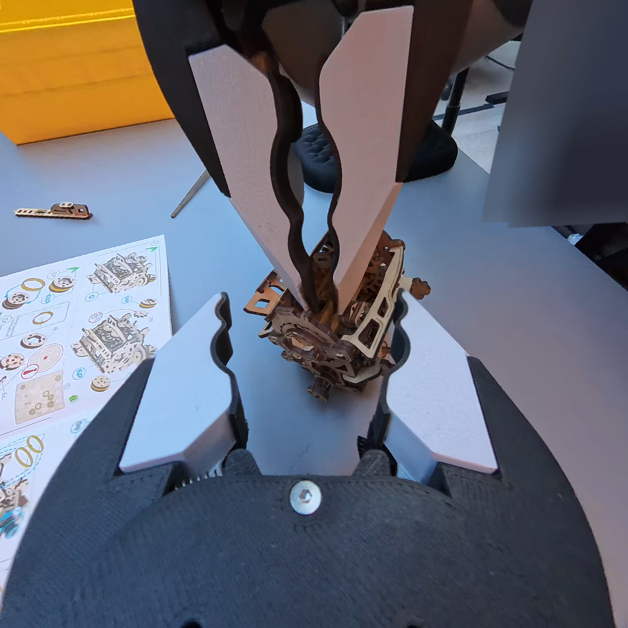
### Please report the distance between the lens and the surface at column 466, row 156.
~311mm

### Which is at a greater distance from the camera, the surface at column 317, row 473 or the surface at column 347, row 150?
The surface at column 317, row 473

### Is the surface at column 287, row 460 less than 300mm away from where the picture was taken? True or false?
True

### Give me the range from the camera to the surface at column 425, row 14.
~66mm

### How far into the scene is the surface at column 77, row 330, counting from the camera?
~195mm

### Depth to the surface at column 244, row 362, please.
~184mm

